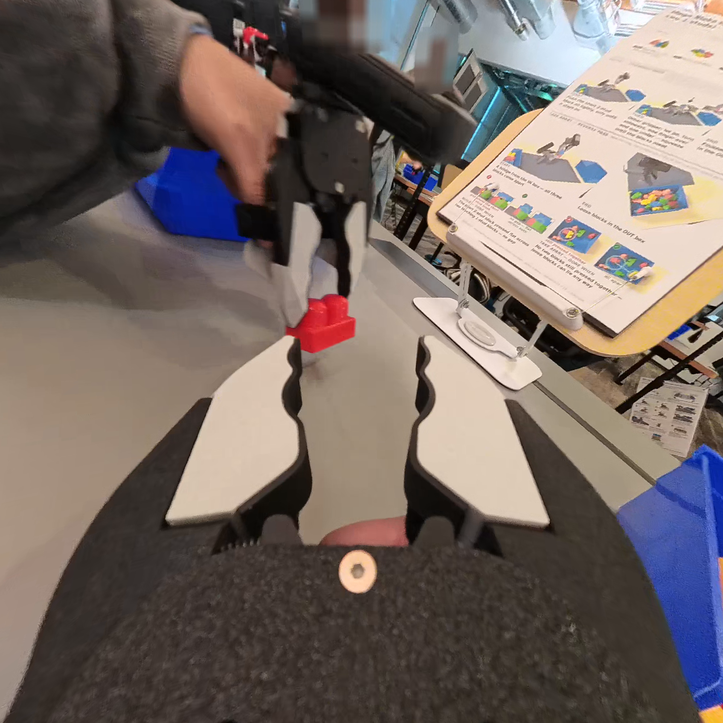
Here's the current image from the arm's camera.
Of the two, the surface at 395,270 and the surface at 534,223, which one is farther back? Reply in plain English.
Between the surface at 395,270 and the surface at 534,223, the more distant from the lens is the surface at 395,270.

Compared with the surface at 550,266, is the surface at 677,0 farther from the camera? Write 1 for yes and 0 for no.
1

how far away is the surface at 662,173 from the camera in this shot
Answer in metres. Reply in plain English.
In camera coordinates, the surface at 662,173 has a depth of 0.354 m.

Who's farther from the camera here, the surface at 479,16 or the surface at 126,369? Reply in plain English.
Comparing how far the surface at 479,16 and the surface at 126,369 are from the camera, the farther is the surface at 479,16.

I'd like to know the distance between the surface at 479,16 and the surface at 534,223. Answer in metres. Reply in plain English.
In the real scene, the surface at 479,16 and the surface at 534,223 are separated by 6.967 m, point to point.

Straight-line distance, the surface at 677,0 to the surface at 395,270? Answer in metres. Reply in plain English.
The estimated distance from the surface at 395,270 to the surface at 677,0 is 5.467 m.

